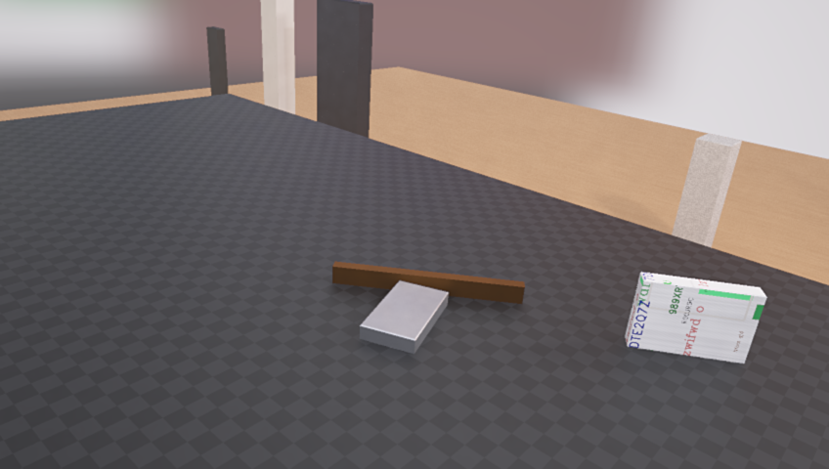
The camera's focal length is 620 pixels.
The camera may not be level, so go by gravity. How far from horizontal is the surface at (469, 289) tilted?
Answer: 90 deg
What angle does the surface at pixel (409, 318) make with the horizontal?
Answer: 0 deg
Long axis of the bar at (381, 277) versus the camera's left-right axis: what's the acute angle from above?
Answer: 6 deg
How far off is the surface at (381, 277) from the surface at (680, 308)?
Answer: 0.265 meters
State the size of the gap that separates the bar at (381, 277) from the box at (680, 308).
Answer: 0.096 meters
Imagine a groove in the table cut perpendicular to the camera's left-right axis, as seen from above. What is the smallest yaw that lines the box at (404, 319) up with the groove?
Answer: 19 deg
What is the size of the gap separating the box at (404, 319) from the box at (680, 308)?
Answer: 0.160 meters
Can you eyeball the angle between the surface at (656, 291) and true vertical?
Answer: 0 deg
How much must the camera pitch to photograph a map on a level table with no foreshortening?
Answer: 66 deg
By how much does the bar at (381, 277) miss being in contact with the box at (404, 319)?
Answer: 0.006 meters
